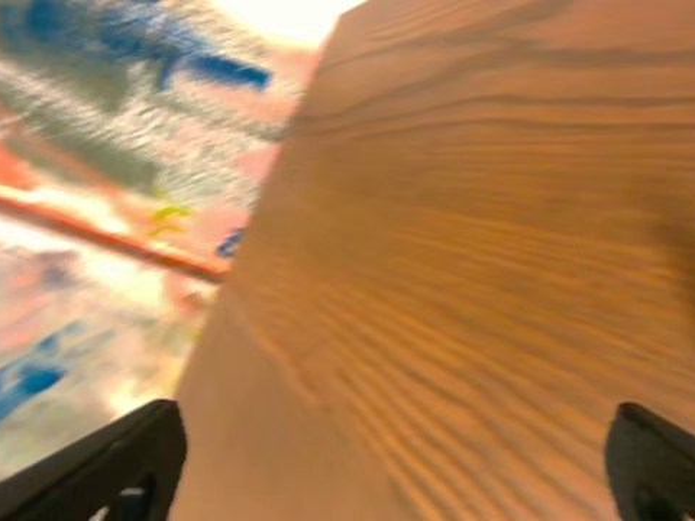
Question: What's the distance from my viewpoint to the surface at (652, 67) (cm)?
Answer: 18.4 cm

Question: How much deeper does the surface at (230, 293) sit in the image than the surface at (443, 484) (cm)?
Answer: 31.2 cm

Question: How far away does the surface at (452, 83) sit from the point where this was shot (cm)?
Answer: 30.3 cm

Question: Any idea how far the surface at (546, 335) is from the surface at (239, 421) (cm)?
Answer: 28.2 cm

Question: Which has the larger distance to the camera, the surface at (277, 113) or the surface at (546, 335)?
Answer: the surface at (277, 113)

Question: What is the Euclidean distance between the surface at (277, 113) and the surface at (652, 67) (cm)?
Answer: 65.2 cm

